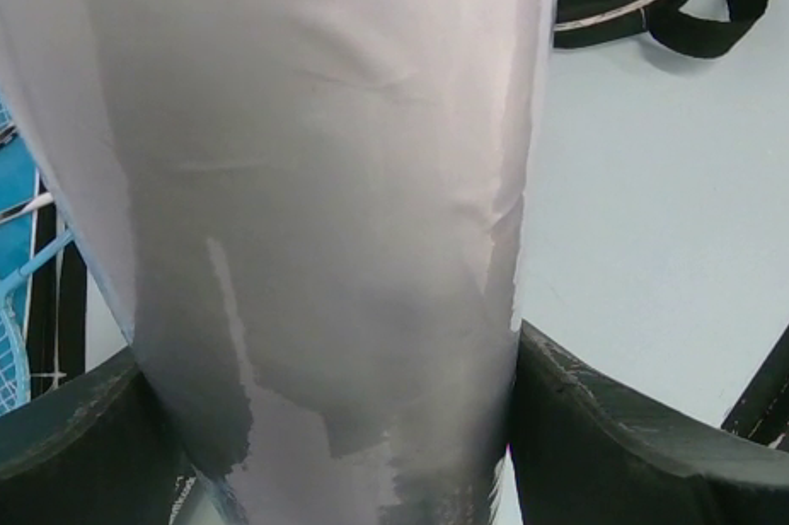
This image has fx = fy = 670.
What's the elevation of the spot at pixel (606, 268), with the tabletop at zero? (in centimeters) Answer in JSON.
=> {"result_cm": 0.0}
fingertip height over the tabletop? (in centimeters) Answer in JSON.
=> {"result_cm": 21.1}
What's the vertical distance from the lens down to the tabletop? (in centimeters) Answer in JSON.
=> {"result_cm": 35.3}
